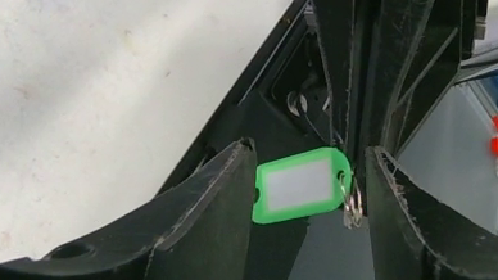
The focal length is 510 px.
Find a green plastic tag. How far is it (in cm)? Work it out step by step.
Position in the image: (303, 185)
Edges: (293, 155), (306, 214)
Size in pixels = sqrt((306 - 293)^2 + (214 - 155)^2) = 60 px
Actual size: about 2.1 cm
Depth = focal length * actual size / size in pixels = 510 * 2.1 / 60 = 17.9 cm
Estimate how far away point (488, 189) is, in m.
0.89
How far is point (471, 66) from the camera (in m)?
0.86
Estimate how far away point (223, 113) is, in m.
0.49
